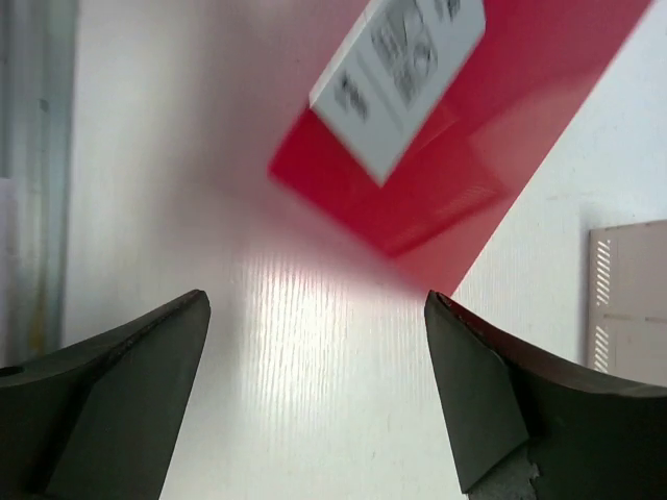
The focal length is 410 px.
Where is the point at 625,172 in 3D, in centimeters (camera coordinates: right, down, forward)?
(30.1, -8.6, 41.6)

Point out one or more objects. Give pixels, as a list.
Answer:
- folder (511, 125)

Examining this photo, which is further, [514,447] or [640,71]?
[640,71]

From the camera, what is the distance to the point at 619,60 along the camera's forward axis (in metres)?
0.422

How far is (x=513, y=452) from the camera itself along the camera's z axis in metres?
0.080

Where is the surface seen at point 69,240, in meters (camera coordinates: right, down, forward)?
(-0.154, -0.009, 0.235)

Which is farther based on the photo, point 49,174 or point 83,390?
point 49,174

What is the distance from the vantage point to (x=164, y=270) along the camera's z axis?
0.830 feet

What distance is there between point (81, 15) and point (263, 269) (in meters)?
0.190

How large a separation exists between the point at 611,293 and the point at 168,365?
388 mm

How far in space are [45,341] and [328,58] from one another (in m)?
0.263

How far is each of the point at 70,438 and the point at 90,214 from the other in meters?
0.202

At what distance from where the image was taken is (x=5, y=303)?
0.221 m

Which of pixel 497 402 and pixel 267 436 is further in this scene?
pixel 267 436

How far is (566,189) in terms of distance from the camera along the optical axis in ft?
1.260

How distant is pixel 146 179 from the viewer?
252 mm

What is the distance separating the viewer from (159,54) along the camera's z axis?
0.852ft

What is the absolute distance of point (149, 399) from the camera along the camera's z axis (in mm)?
103
